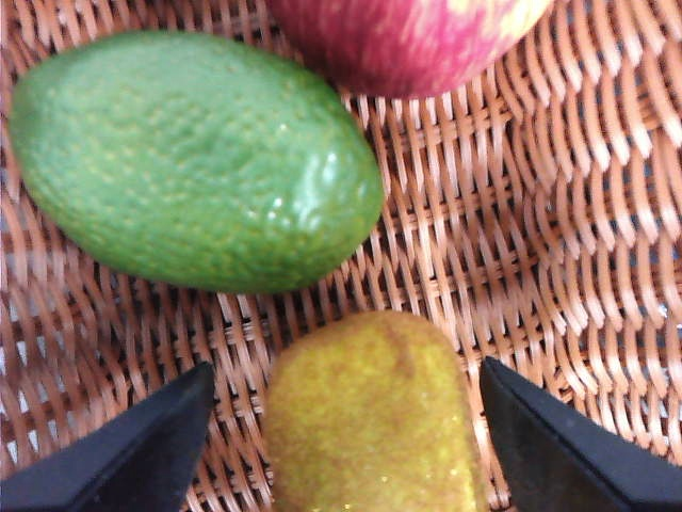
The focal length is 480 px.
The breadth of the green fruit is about 5.3 centimeters.
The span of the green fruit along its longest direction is 8.2 centimeters.
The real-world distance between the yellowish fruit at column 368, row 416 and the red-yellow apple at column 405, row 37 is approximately 7.8 centimeters.
